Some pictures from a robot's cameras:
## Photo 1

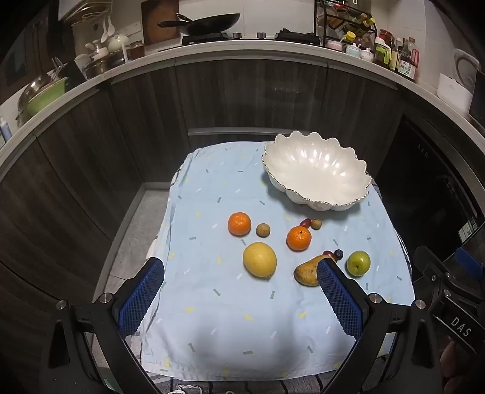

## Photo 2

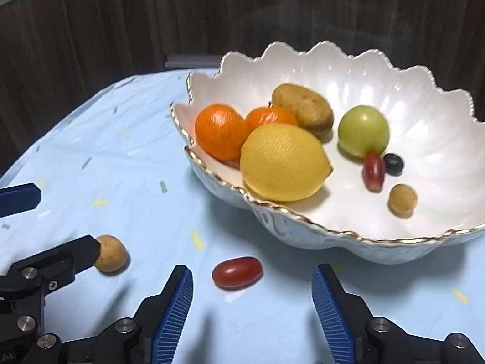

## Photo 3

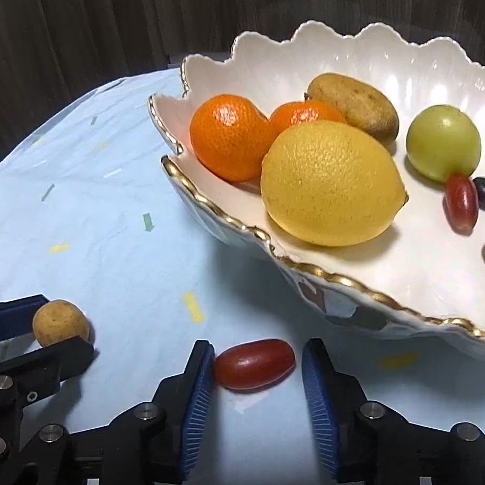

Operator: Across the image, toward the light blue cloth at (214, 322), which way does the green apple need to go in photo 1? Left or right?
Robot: left
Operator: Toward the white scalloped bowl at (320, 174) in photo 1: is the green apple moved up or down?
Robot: up
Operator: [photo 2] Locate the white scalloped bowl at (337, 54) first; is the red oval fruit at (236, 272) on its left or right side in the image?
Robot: left
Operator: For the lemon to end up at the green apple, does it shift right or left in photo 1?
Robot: right
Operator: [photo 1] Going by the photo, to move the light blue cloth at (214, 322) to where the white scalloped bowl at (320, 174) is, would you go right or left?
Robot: right
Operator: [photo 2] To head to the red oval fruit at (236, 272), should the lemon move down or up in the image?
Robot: down
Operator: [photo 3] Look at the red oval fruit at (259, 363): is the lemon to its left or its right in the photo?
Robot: right
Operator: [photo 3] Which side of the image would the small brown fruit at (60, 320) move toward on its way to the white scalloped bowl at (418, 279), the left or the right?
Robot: right
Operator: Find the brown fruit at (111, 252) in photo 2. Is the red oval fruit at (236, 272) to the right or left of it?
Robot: right
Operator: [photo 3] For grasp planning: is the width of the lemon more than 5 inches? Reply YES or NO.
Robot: NO
